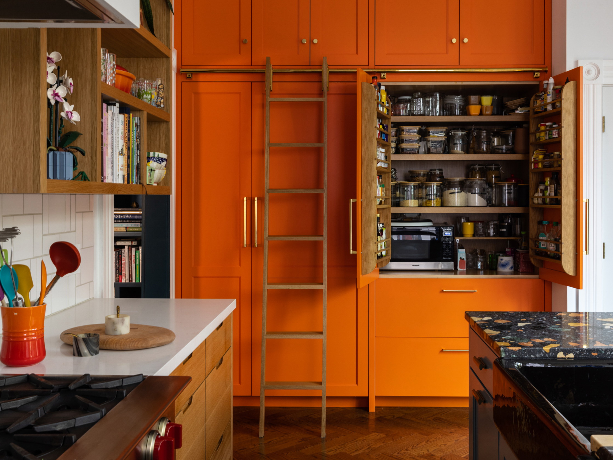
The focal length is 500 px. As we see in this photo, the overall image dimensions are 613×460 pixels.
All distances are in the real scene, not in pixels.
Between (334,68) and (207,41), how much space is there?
825 mm

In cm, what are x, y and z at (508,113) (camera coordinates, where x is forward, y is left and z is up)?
(329, -134, 77)

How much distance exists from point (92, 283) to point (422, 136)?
2250 mm

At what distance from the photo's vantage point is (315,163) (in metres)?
3.17

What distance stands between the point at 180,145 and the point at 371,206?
4.30 feet

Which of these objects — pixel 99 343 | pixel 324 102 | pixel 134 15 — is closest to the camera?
pixel 134 15

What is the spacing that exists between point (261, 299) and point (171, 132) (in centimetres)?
129

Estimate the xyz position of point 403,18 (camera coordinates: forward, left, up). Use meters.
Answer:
(3.13, -0.61, 1.33)

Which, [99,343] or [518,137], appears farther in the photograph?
[518,137]

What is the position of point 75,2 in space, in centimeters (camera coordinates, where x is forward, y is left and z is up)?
(106, 48, 48)

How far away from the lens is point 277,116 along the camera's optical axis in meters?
3.18

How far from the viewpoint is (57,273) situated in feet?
4.86

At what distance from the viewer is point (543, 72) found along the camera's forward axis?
10.2ft

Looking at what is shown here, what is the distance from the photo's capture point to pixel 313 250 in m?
3.18

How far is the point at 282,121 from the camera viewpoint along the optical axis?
10.4 feet

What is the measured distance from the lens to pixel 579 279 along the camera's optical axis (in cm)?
276

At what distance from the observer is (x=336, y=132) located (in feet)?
10.4

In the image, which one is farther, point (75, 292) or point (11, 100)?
point (75, 292)

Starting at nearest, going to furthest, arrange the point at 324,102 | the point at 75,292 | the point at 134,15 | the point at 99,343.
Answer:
the point at 134,15 → the point at 99,343 → the point at 75,292 → the point at 324,102

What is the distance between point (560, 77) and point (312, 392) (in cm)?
243

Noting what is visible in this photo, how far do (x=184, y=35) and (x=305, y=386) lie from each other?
2323 millimetres

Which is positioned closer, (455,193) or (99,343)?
(99,343)

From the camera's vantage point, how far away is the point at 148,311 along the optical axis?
202cm
